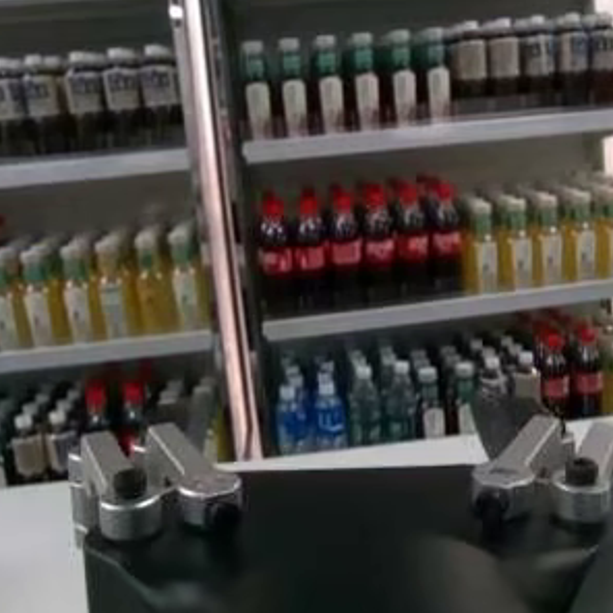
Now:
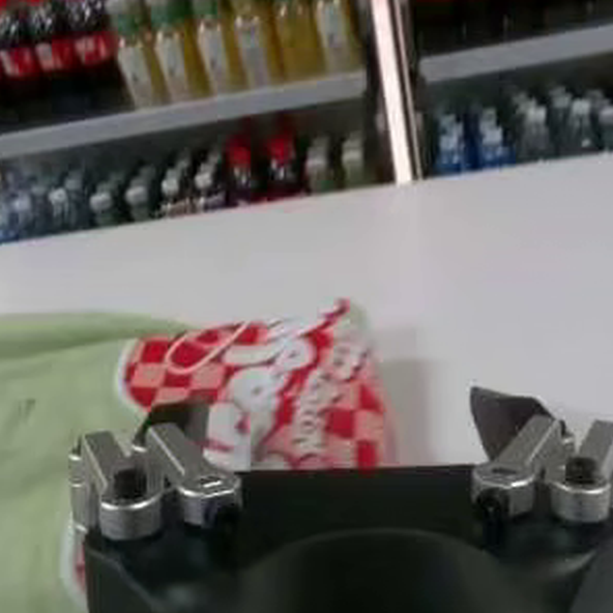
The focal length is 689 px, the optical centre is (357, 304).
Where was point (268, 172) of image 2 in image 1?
[121, 411]
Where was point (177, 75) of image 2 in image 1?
[41, 324]
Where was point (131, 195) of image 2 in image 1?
out of view
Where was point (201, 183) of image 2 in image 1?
[55, 420]
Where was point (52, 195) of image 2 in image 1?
out of view
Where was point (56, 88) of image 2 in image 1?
out of view
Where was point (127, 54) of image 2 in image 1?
out of view
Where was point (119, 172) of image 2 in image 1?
out of view
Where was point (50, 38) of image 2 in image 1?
out of view
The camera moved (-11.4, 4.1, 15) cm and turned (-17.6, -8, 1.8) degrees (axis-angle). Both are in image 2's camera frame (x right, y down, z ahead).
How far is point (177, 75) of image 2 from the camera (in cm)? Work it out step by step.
Same point in image 1: (41, 324)
Lens distortion: small
Corrected for the turn = (41, 324) rotated by (17.6, 8, -1.8) degrees = (140, 120)
Disparity in y = 120 - 75 = 45 px
Pixels from centre = 120 - 304 = -184 px
Depth = (focal length · move down - pixels from centre · move ahead) / disparity = (689 · 4.1 - (-184) · 15) / 45 = (2824.9 - (-2760)) / 45 = 5584.9 / 45 = 124.1 cm
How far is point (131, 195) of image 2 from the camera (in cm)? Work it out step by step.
Same point in image 1: out of view, so can't triangulate
Estimated depth ≈ 132.2 cm
